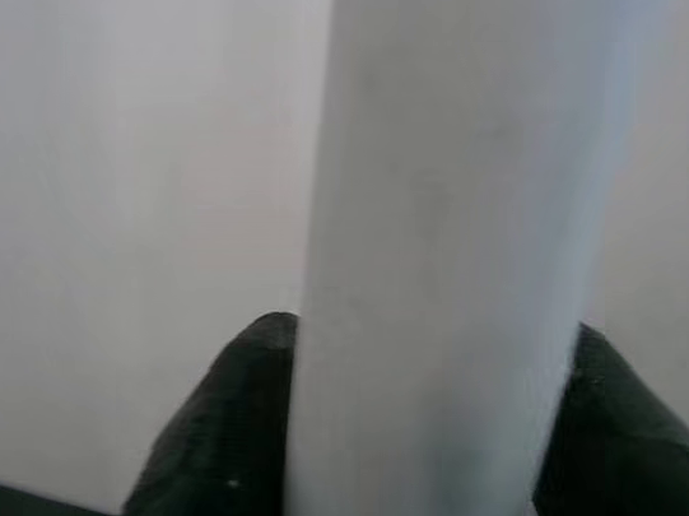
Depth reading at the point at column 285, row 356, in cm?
7.1
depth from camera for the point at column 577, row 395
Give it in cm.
6.4
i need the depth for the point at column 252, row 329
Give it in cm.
7.8
